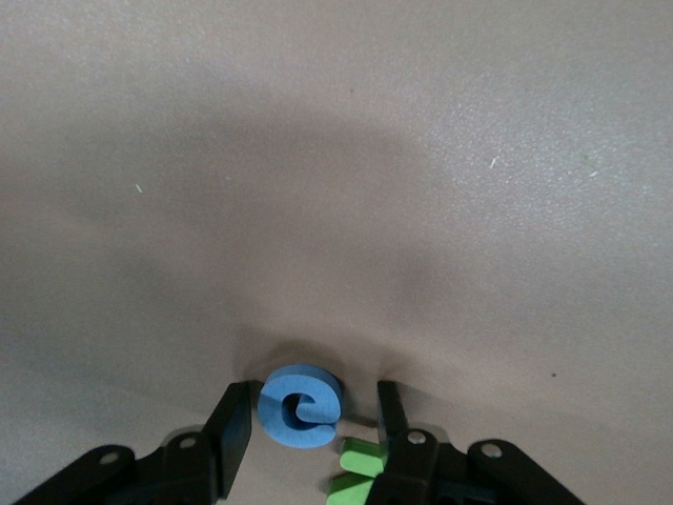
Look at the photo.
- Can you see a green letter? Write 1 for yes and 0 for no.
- 1
